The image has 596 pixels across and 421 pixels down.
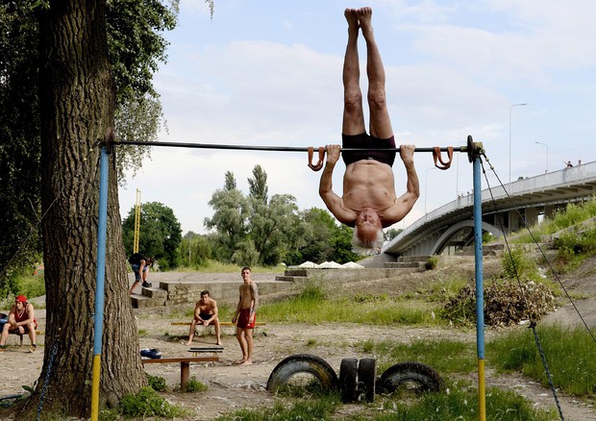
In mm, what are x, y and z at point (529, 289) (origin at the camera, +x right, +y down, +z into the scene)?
(5325, 1827, 14688)

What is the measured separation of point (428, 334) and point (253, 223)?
3203 centimetres

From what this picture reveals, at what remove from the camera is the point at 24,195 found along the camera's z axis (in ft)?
40.9

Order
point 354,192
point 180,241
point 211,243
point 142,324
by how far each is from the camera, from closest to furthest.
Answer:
point 354,192 → point 142,324 → point 211,243 → point 180,241

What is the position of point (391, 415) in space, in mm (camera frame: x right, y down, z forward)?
(981, 2147, 6672)

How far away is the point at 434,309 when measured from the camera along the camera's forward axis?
15.7 meters

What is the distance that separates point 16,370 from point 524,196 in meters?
25.9

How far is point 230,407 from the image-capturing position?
757 cm

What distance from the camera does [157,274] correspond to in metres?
26.0

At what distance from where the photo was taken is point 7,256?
516 inches

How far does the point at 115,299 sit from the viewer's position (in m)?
7.23

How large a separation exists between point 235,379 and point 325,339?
4.31m

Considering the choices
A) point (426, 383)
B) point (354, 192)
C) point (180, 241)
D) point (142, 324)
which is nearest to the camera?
point (354, 192)

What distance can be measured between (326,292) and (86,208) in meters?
12.7

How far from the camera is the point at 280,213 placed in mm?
44938

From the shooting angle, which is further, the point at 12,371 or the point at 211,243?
the point at 211,243

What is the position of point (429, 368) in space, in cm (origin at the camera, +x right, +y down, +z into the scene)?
(163, 197, 794)

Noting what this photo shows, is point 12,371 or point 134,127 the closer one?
point 12,371

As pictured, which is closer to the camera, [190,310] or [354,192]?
[354,192]

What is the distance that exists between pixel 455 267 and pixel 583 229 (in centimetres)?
443

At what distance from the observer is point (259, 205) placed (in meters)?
46.6

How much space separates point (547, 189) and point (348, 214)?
81.4ft

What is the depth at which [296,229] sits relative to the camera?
149 ft
